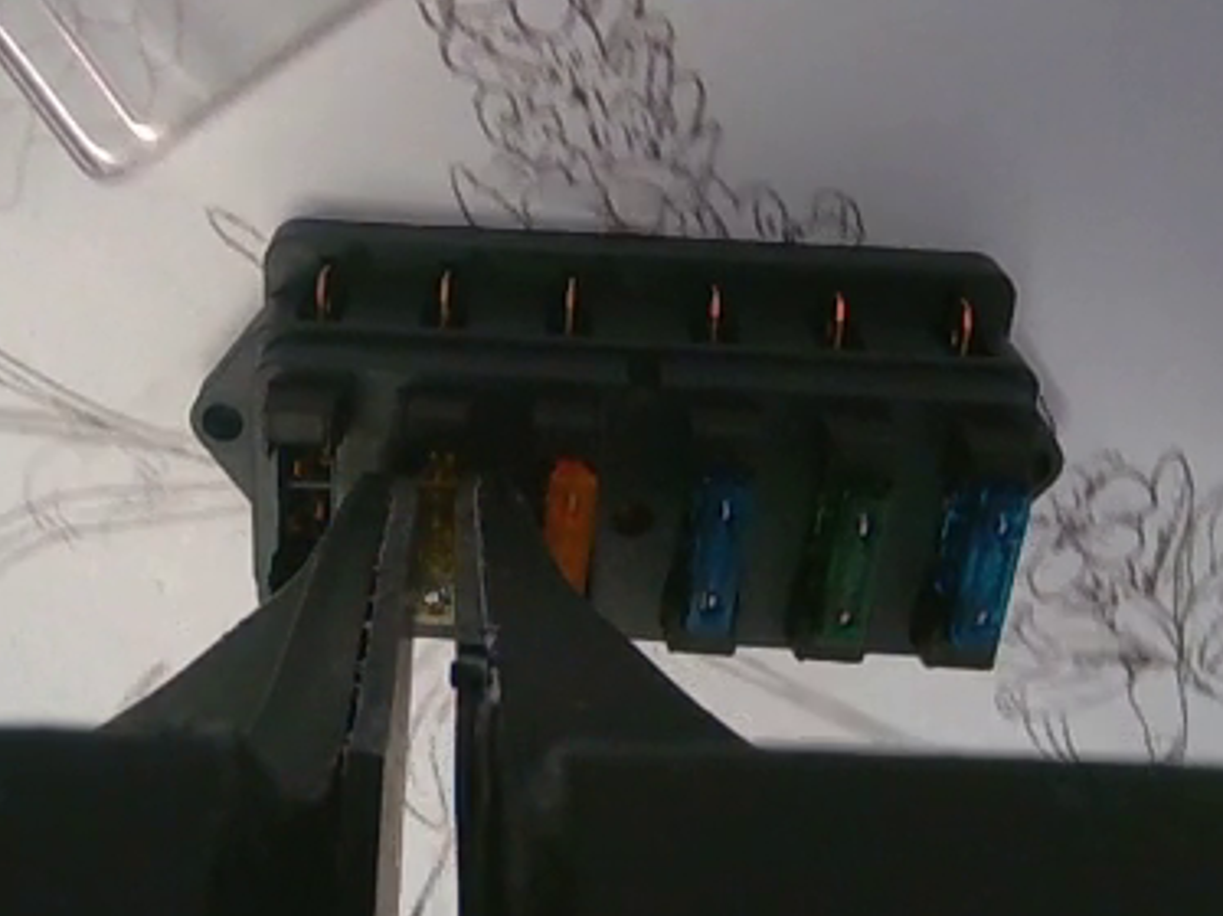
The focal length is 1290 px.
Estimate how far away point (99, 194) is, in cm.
16.9
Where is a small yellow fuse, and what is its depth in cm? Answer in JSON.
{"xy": [439, 515], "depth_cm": 12.9}
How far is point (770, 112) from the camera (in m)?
0.160
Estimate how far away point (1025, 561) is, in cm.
18.1
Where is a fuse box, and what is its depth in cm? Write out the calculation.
Position in the image: (701, 443)
Edges: (193, 416), (1062, 467)
Span in pixels = sqrt((1062 - 193)^2 + (467 - 416)^2) = 870 px
True span: about 10.6 cm
Distance from the camera = focal length * true span / span in pixels = 1290 * 10.6 / 870 = 15.7 cm
